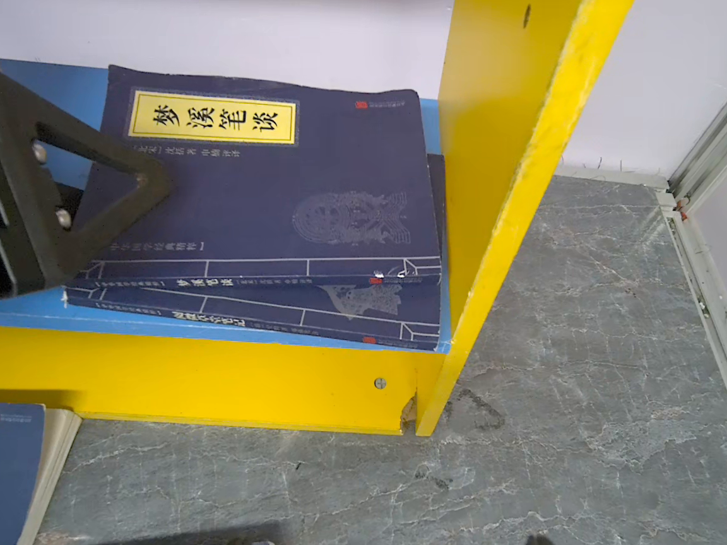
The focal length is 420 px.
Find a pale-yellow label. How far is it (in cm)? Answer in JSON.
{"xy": [168, 117], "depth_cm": 24.4}
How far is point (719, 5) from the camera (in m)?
0.390
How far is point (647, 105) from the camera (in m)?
0.459
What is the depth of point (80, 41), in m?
0.451
